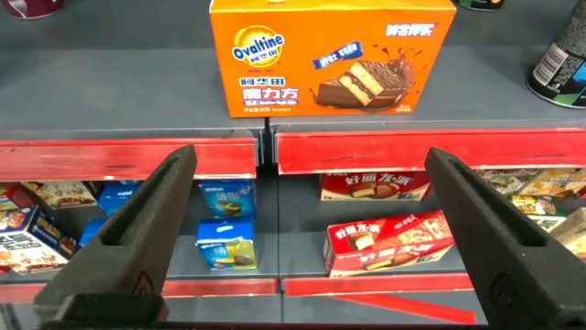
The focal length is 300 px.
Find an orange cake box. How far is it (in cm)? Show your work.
Position in the image: (322, 58)
Edges: (218, 58), (435, 58)
Size in pixels = 435 - 218 = 217 px
True size ≈ 17.9 cm
Depth = focal length × true size / size in pixels = 300 × 17.9 / 217 = 24.7 cm
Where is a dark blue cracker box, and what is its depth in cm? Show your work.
Position in the image: (231, 197)
Edges: (205, 198), (255, 198)
Size in pixels = 255 - 205 = 50 px
True size ≈ 10.1 cm
Depth = focal length × true size / size in pixels = 300 × 10.1 / 50 = 60.6 cm
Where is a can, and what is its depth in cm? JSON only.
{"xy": [556, 79], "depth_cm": 29.0}
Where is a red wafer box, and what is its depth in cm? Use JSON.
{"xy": [371, 246], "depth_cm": 53.6}
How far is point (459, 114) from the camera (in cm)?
29.3
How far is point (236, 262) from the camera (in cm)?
59.5
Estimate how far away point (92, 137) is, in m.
0.281
